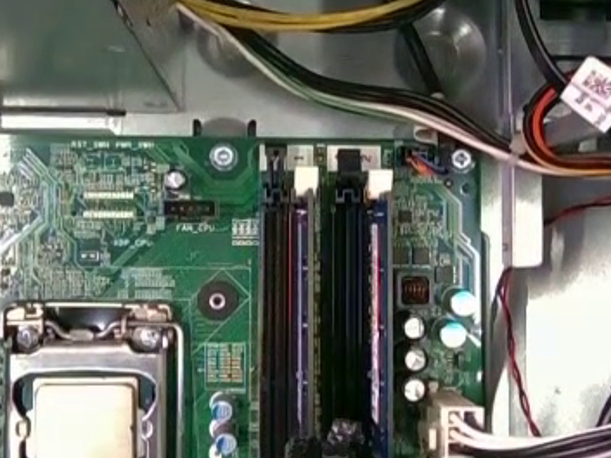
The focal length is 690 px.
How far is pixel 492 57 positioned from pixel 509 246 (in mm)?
62

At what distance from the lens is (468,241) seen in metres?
0.21

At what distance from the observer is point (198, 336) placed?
8.16 inches

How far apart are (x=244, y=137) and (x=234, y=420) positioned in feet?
0.28

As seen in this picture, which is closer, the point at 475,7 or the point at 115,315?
the point at 115,315

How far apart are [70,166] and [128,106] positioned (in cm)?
2.6

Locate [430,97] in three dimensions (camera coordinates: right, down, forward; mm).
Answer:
(38, -40, 209)

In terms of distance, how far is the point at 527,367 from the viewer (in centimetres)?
23.0

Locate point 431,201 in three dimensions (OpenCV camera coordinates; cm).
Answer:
(3.9, -0.9, 21.3)

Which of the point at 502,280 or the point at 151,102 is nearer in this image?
the point at 151,102

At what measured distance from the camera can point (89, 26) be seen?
12.5 cm

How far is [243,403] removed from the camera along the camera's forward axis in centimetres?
20.8

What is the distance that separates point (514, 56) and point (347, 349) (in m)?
0.11

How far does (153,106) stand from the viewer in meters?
0.20

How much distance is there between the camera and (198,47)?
217mm

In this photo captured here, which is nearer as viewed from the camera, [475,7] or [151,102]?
[151,102]

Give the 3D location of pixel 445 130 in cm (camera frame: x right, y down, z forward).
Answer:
(4.1, -2.9, 20.4)

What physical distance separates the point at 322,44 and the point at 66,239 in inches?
3.98

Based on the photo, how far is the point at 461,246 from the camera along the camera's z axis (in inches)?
8.40

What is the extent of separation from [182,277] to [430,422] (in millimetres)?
83

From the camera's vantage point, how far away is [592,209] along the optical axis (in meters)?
0.23
